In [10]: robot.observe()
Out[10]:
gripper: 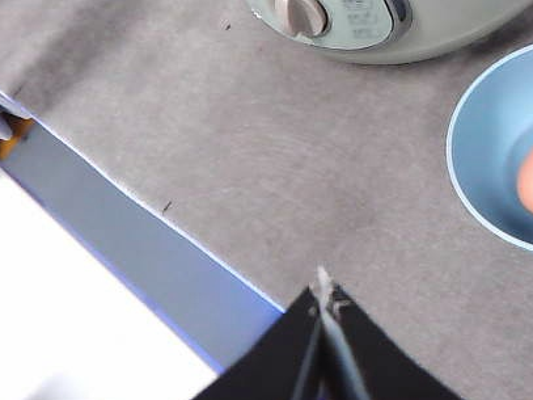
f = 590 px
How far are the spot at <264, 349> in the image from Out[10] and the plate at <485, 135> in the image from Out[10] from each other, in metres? about 0.265 metres
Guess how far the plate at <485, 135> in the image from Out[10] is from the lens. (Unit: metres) about 0.324 metres
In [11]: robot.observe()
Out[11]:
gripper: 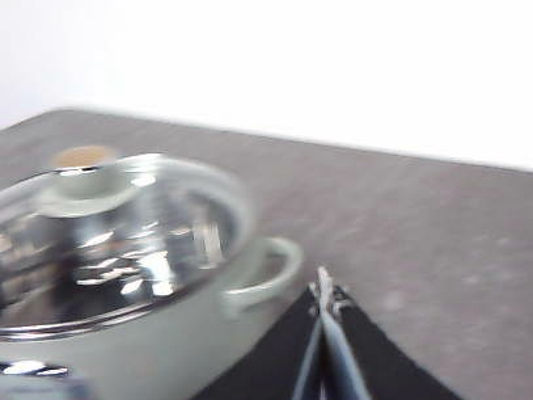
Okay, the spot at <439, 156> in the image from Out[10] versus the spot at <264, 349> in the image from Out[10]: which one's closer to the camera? the spot at <264, 349> in the image from Out[10]
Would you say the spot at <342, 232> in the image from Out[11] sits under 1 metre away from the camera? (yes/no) yes
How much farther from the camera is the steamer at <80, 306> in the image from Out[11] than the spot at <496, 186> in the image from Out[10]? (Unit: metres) 0.183 metres
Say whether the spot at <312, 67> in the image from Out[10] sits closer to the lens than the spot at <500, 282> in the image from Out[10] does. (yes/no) no
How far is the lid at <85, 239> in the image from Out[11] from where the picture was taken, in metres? about 0.513 metres
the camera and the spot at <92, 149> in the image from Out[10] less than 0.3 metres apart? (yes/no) no
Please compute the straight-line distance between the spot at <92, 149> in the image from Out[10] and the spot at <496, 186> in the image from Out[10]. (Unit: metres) about 0.323 metres
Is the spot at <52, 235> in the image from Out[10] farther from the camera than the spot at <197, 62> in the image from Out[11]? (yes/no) no
